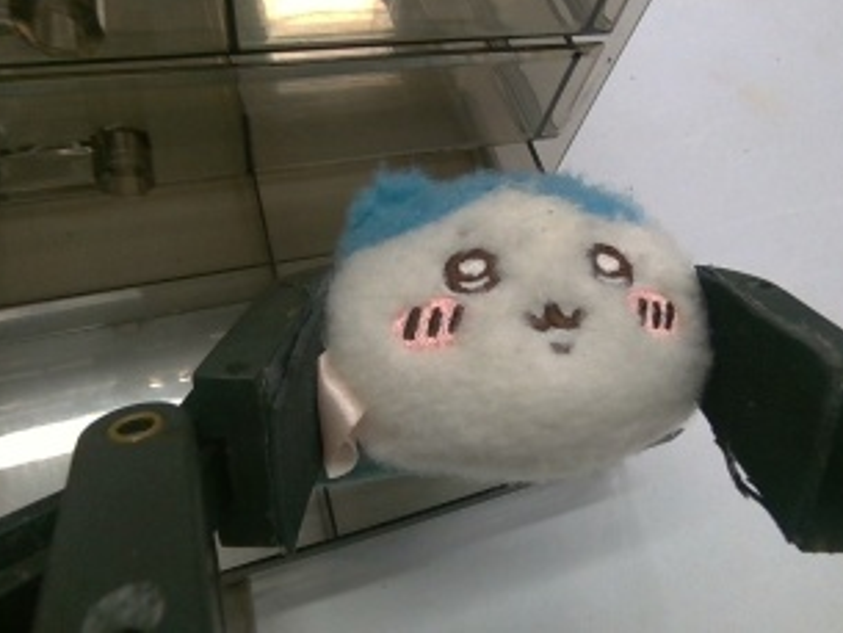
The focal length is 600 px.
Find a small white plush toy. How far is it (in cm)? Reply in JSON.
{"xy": [515, 357], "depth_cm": 7.1}
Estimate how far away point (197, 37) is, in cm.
10.0
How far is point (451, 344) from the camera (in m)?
0.072
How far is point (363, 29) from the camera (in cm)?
10.9
